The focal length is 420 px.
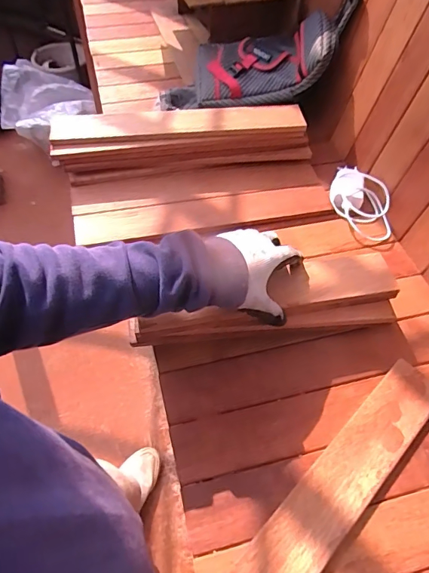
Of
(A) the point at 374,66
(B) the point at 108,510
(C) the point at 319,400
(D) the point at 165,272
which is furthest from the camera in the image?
(A) the point at 374,66

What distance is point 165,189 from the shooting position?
27.75 inches

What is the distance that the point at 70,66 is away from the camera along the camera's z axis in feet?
6.668

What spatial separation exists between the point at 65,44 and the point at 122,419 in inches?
72.53

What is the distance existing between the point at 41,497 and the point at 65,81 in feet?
6.633

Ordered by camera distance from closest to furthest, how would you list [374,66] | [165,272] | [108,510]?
[108,510] < [165,272] < [374,66]

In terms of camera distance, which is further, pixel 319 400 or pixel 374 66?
pixel 374 66

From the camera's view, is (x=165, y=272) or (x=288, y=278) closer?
(x=165, y=272)

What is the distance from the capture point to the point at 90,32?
102.2 cm

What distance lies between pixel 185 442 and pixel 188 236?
0.780 ft

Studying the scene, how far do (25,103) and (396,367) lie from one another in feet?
6.555

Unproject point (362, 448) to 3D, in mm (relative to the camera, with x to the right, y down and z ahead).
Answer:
(167, 184, 483)

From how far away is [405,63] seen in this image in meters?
0.627

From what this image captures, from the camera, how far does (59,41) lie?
2.107 metres

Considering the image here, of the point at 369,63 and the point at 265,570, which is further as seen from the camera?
the point at 369,63

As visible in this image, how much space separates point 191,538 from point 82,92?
178.7cm

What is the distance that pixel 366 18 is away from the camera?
684 millimetres

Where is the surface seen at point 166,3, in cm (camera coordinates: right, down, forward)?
(-13.3, -77.0, 114.0)

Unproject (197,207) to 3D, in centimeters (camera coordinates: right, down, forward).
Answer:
(-3.0, -13.0, 69.3)

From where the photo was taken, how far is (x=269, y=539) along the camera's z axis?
16.76 inches

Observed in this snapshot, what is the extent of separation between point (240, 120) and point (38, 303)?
0.489 metres

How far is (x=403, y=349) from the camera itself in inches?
22.59

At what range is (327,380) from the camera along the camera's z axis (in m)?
0.542
